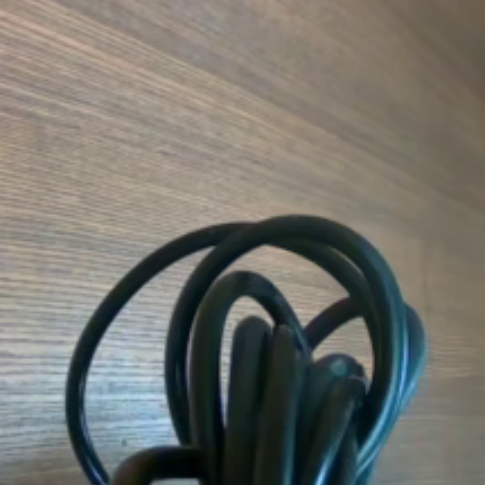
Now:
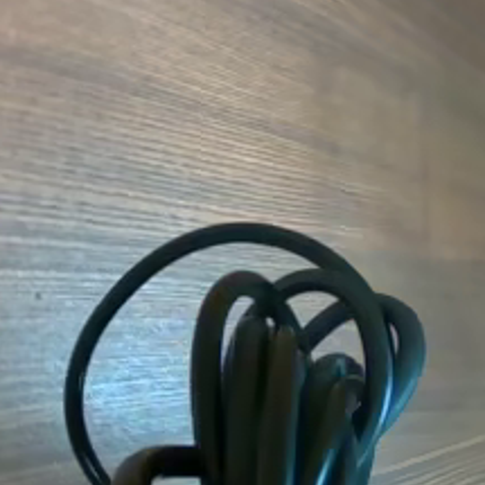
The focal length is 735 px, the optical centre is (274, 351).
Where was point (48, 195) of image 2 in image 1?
[131, 357]
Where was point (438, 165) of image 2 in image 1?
[438, 295]
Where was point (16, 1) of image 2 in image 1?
[106, 202]
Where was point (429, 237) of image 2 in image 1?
[433, 360]
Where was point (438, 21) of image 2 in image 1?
[431, 170]
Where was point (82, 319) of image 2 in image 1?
hidden
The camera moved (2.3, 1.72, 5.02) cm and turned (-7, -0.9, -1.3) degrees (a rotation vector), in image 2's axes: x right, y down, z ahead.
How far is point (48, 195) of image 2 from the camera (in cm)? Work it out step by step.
In image 1: (131, 357)
Lens distortion: small
Without the rotation = (131, 357) rotated by (7, 0.9, 1.3) degrees = (143, 264)
Disparity in x = 143 - 48 = 95 px
Pixels from centre = 143 - 274 = -131 px
Depth = (focal length · move right - pixels from centre · move ahead) / disparity = (735 · 2.3 - (-131) · 5.02) / 95 = (1690.5 - (-657.62)) / 95 = 2348.12 / 95 = 24.7 cm
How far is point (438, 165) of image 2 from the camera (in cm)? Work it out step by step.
In image 1: (438, 295)
Lens distortion: small
Without the rotation = (438, 295) rotated by (7, 0.9, 1.3) degrees = (455, 207)
Disparity in y = 207 - 165 = 42 px
Pixels from centre = 207 - 351 = -144 px
Depth = (focal length · move down - pixels from centre · move ahead) / disparity = (735 · 1.72 - (-144) · 5.02) / 42 = (1264.2 - (-722.88)) / 42 = 1987.08 / 42 = 47.3 cm
